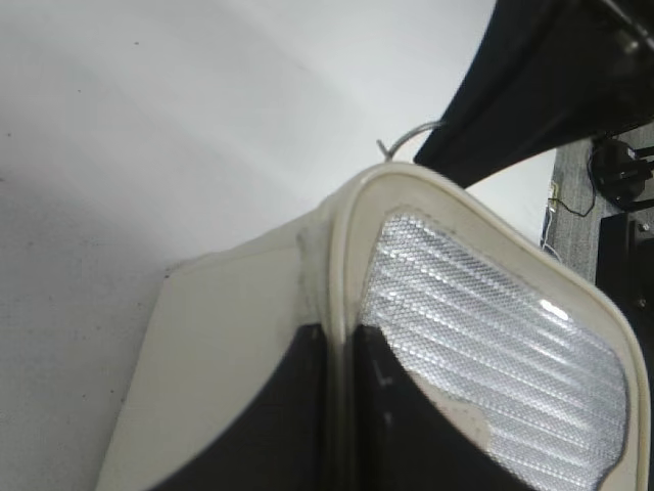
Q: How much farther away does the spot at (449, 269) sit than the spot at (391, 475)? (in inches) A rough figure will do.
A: roughly 3 inches
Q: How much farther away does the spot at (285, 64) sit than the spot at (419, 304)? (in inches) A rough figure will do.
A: roughly 7 inches
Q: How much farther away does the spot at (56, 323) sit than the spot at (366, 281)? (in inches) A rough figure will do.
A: roughly 4 inches
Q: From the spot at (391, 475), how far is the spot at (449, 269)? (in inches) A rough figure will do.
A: roughly 3 inches
